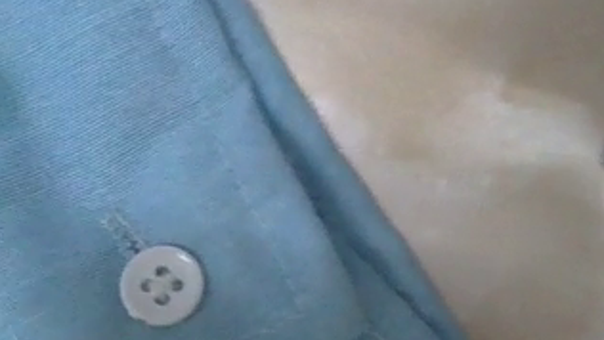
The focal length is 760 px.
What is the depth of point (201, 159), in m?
0.114
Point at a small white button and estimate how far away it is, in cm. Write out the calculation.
Position in the image: (163, 285)
Edge pixels: (121, 285), (203, 285)
Size in pixels = 203 − 121 = 82 px
Physical size ≈ 1.3 cm
Distance from the camera = focal length × physical size / size in pixels = 760 × 1.3 / 82 = 12.0 cm
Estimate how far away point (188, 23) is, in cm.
11.1
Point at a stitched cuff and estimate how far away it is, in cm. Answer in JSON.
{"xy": [188, 182], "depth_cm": 11.4}
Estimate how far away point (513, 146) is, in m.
0.113
